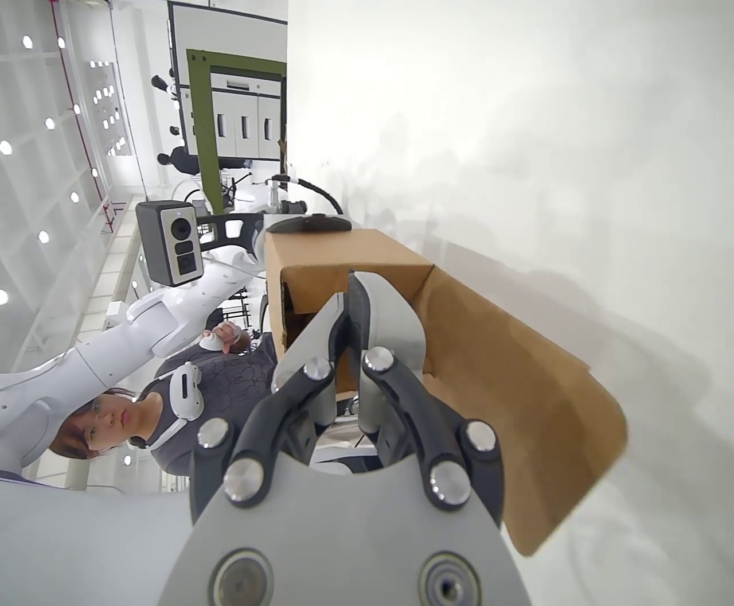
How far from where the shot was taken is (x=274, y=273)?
153 mm

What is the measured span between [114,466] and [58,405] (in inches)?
198.67

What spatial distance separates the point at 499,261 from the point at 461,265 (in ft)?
0.105

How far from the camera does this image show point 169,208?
0.676ft

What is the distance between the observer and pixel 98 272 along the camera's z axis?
5.402m

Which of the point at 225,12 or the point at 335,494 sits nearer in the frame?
the point at 335,494

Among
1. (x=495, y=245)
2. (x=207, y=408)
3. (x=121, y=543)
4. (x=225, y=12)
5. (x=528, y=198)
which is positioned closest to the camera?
(x=528, y=198)

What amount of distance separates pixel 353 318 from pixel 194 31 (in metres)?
1.781

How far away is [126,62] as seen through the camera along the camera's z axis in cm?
464.9

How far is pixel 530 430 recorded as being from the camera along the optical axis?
10.1 centimetres

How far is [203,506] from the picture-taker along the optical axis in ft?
0.183

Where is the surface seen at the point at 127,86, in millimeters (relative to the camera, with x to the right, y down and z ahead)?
(-4376, -3871, 4836)

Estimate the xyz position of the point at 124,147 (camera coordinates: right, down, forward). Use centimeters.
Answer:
(-489.2, -299.7, 548.4)

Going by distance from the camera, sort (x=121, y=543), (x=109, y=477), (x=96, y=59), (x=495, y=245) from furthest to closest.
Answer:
(x=96, y=59), (x=109, y=477), (x=121, y=543), (x=495, y=245)

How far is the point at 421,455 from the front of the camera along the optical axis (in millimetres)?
61

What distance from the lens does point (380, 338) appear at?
0.312ft

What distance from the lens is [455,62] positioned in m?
0.163

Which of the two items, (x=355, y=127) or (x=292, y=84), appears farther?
(x=292, y=84)

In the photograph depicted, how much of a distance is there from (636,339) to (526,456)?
0.067 meters

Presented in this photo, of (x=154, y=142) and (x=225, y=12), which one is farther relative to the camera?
(x=154, y=142)

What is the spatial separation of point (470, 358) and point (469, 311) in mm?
23

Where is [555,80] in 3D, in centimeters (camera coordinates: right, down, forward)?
(9.1, -9.6, 11.5)

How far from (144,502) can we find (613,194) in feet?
1.808
